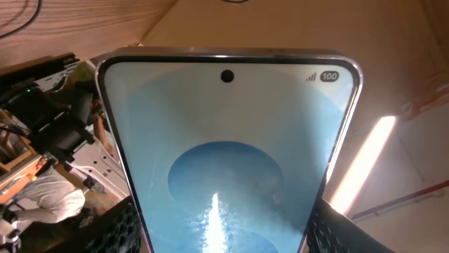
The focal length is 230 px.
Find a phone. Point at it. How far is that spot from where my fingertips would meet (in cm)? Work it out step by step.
Where the fingertips would meet: pixel (222, 208), depth ~ 9.5 cm
Phone: pixel (228, 117), depth ~ 6.6 cm
Ahead = object depth - fingertip depth = 6.6 - 9.5 = -2.9 cm
Right of the fingertips ~ 0.2 cm
Down from the fingertips ~ -3.7 cm
Total distance = sqrt(ahead**2 + right**2 + down**2) = sqrt((-2.9)**2 + 0.2**2 + (-3.7)**2) = 4.7 cm
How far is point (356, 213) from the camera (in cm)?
211.1
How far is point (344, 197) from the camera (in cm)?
188.8
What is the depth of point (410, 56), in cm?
74.1
